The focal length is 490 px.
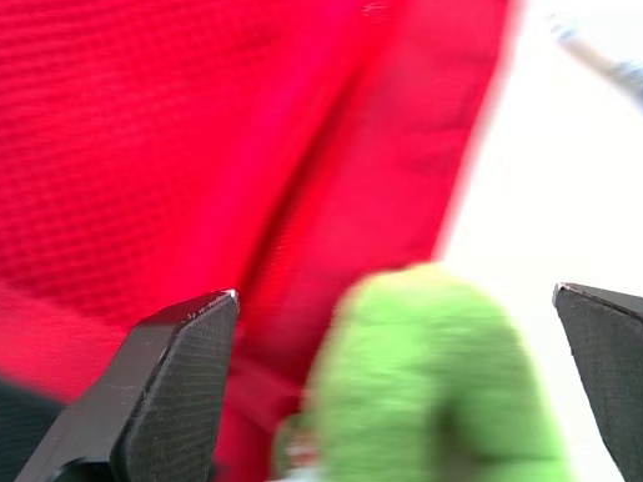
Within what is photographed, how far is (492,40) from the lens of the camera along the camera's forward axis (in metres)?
0.166

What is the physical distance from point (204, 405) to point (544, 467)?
6.2 cm

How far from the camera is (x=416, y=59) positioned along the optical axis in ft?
0.515

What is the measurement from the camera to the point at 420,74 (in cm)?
15.6

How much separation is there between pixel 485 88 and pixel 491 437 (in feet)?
0.383

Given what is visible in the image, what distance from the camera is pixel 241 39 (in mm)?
142

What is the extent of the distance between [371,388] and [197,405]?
0.100 ft

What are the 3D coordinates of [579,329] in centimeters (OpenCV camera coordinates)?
(5.1, 1.7, 9.3)

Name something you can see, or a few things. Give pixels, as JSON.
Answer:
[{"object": "green roll", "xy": [451, 418]}]

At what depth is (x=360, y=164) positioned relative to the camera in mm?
141

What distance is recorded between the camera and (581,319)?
92 millimetres

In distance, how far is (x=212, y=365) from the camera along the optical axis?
0.085m

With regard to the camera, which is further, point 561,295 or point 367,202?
point 367,202

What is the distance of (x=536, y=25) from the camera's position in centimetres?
17.5

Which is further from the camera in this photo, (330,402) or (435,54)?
(435,54)

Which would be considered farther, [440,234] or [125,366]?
[440,234]

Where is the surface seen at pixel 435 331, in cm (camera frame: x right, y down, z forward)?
(2.2, 1.8, 9.4)

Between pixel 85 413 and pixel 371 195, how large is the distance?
0.312 ft
